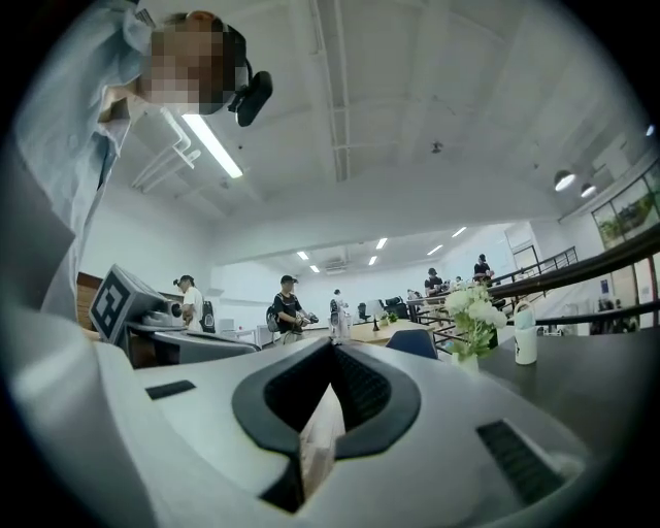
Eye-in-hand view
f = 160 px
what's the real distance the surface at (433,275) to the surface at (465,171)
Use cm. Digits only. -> 259.5
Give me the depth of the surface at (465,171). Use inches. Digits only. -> 96.7
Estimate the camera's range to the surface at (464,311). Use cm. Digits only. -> 28.7
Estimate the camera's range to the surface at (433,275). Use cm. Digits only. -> 362.8
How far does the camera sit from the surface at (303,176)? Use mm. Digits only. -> 2720
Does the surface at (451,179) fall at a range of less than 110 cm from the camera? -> No
